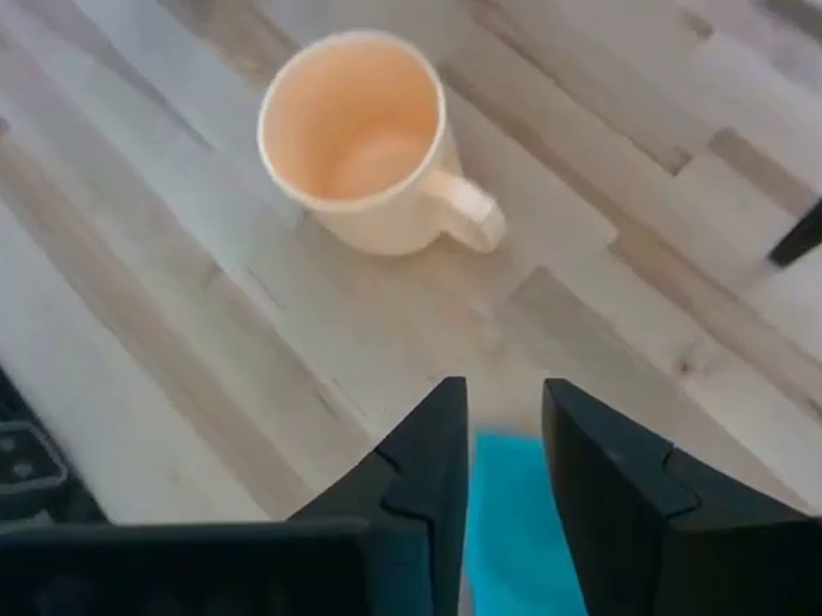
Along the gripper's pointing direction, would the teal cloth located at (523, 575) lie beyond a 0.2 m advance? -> No
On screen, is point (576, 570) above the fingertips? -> No
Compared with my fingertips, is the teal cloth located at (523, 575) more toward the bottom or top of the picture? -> Bottom
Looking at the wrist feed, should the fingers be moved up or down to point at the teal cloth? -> Down
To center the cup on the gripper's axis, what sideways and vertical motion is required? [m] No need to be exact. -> Left: 0.07 m / up: 0.04 m
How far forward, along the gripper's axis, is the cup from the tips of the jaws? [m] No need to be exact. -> ~0.23 m
